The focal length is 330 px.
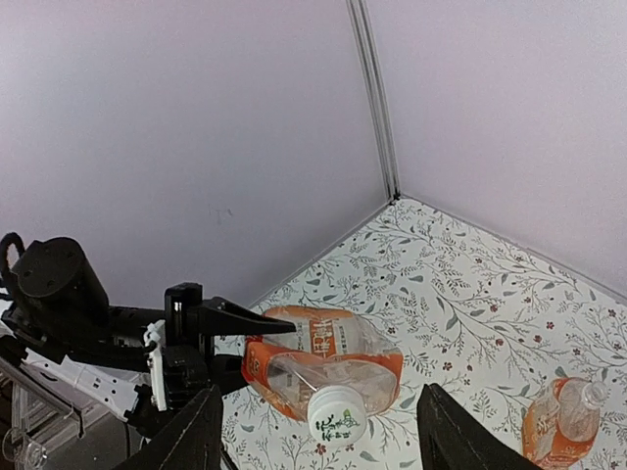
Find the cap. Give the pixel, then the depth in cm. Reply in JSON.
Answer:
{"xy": [336, 417], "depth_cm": 14.5}

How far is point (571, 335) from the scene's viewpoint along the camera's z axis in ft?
1.50

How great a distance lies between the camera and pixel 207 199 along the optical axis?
2.059ft

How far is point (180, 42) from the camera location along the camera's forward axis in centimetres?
47.3

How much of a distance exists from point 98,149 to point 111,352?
1.292ft

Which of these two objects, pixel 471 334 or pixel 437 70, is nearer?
pixel 471 334

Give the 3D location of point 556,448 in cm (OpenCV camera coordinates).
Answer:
(27.4, 24.5, 25.3)

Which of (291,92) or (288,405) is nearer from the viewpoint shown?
(288,405)

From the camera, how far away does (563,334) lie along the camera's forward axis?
464mm

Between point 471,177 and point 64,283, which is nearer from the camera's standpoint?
point 64,283

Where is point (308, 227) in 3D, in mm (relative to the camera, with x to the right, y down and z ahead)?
(-17, -13, 814)

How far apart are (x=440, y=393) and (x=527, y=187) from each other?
2.102ft

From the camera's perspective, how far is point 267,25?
55.2cm

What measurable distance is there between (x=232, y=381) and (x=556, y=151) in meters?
0.61

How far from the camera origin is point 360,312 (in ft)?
2.11

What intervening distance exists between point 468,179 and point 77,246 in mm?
728

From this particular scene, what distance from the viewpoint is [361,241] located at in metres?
0.80

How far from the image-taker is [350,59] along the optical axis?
69.6cm
